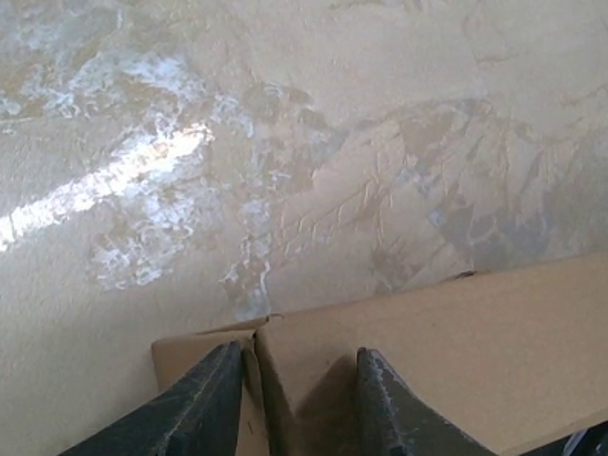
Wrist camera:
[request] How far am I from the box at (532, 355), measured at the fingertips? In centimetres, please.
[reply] approx. 7.4 centimetres
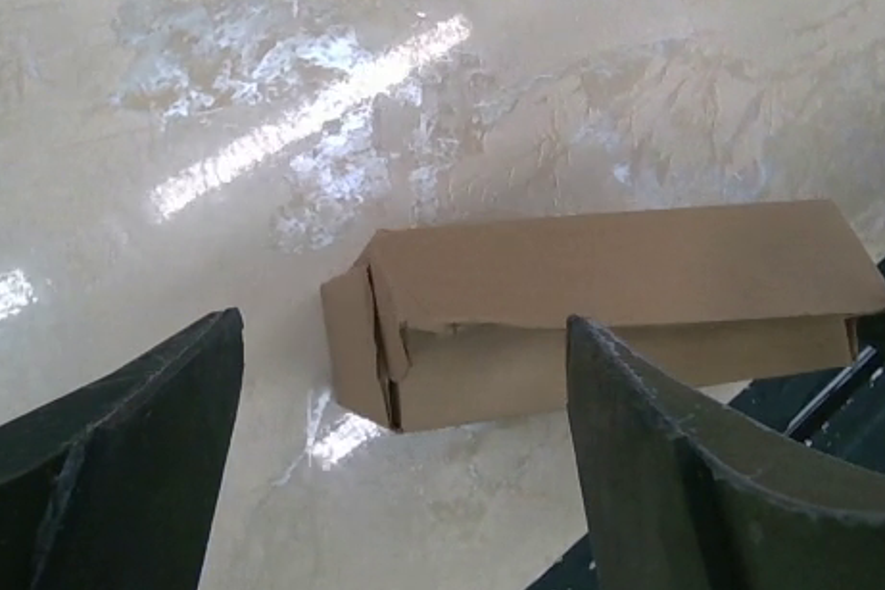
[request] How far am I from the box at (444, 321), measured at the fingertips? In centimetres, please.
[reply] approx. 5.7 centimetres
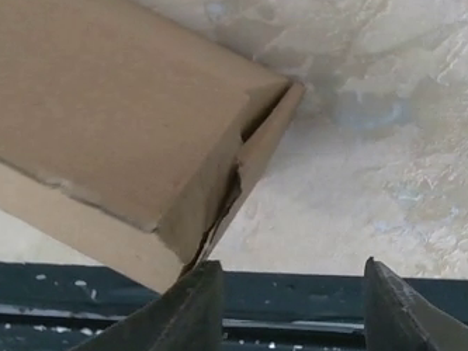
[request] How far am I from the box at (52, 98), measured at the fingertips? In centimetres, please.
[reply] approx. 7.6 centimetres
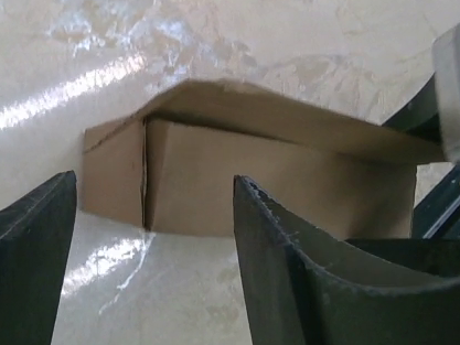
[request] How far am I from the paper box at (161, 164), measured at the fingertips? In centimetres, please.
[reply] approx. 3.5 centimetres
